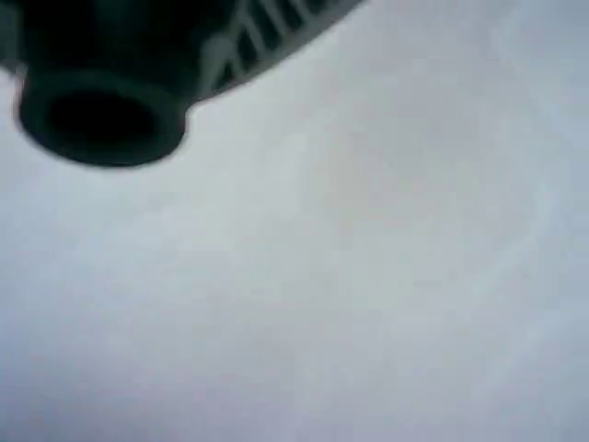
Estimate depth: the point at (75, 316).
22.7 centimetres
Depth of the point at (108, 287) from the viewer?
22.1 centimetres
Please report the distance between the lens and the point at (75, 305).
22.4 centimetres
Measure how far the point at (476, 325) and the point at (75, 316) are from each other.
22.3 centimetres
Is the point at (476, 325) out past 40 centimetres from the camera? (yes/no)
No
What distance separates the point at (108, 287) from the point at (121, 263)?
1.7 centimetres
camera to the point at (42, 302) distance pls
22.3 centimetres
